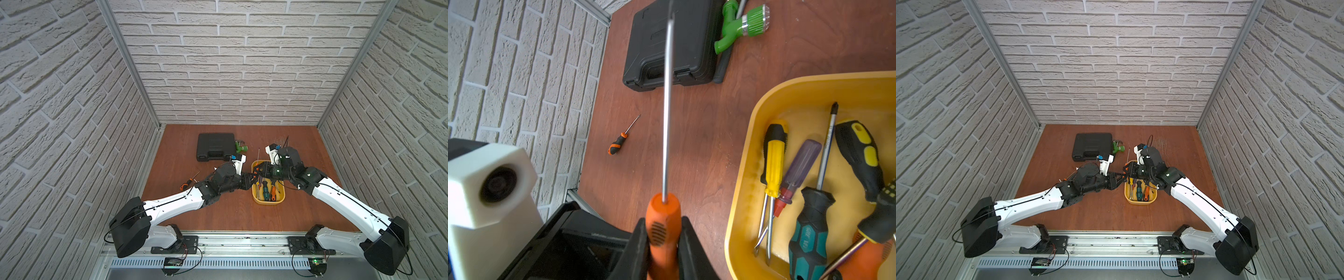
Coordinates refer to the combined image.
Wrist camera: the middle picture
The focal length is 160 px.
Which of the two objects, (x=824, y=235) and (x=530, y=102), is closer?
(x=824, y=235)

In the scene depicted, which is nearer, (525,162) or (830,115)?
(525,162)

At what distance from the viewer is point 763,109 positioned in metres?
0.205

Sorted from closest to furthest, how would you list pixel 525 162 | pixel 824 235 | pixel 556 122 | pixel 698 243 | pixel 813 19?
pixel 698 243 → pixel 525 162 → pixel 824 235 → pixel 813 19 → pixel 556 122

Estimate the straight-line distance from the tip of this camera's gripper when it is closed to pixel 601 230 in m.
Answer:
0.057

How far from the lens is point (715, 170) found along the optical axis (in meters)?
0.289

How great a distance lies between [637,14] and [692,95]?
266 millimetres

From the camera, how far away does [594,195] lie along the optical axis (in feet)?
1.791

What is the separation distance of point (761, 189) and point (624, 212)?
0.341m

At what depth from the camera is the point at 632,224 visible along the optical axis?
1.337 ft

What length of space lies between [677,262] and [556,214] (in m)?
0.118

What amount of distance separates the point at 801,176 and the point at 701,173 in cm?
14.9

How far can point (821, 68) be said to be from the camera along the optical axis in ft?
0.710

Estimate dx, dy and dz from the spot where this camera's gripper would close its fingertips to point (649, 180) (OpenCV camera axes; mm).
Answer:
(-36, 48, 294)

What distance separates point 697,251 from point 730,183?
0.228 meters

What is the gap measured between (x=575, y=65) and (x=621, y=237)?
0.749 m

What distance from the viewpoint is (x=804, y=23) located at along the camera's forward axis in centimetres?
23.5

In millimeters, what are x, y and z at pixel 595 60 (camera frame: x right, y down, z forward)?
(-321, -336, 734)

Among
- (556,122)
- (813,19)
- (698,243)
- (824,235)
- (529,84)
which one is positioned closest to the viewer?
(698,243)

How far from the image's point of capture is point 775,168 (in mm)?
202

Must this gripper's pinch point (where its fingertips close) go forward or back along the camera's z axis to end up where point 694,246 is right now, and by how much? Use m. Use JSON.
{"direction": "back", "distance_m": 0.026}

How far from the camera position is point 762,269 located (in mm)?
214

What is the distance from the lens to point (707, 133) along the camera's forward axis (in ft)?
1.014

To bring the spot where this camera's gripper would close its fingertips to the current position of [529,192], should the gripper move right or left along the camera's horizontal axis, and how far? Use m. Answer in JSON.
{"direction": "left", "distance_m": 0.087}

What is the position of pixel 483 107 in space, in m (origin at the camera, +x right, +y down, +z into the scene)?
(-0.572, -0.087, 0.495)

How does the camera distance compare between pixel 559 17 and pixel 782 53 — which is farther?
pixel 559 17

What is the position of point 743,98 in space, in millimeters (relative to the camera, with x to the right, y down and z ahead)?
(138, -64, 276)
